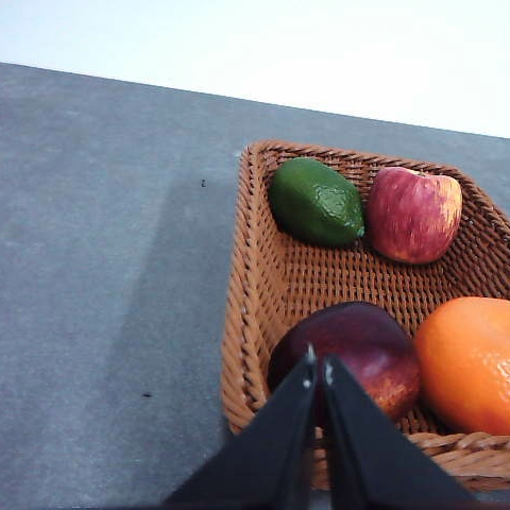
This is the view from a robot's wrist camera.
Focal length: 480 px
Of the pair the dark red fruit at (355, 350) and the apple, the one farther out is the apple.
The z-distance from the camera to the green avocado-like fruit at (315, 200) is 34.8 cm.
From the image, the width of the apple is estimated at 6.8 cm.
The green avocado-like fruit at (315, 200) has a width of 8.1 cm.
